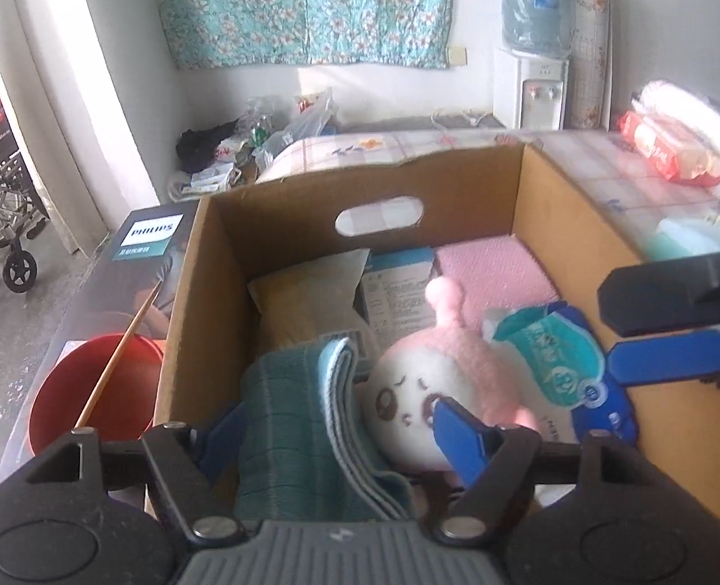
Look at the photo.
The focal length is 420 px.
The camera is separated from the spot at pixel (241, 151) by 1604 millimeters.
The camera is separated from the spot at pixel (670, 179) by 477 millimeters.
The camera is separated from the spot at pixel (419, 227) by 384 millimeters.
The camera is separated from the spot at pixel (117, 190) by 1389 millimeters.
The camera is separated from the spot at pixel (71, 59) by 1012 millimeters.
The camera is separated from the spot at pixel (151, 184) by 1402 millimeters.
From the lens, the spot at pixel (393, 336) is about 320 millimeters away.
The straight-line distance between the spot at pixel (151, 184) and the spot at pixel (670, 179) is 1558 millimeters.
